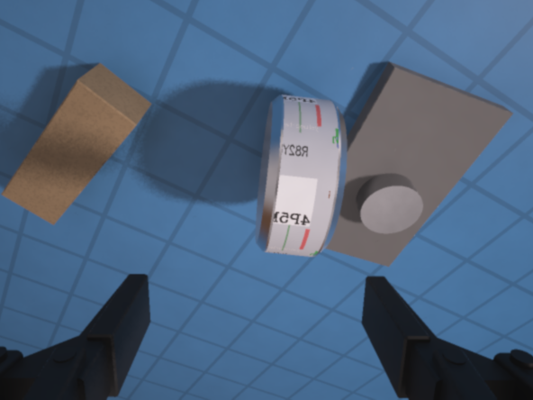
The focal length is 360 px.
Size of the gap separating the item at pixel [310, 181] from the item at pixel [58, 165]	7.2 centimetres
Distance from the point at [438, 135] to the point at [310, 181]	10.8 centimetres
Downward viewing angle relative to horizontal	53°
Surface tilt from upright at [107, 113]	90°
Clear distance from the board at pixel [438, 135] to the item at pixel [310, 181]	1.0 centimetres
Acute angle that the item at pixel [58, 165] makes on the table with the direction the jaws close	48°
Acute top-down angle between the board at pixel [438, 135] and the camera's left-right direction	70°
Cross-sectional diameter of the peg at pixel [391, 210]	3.9 centimetres
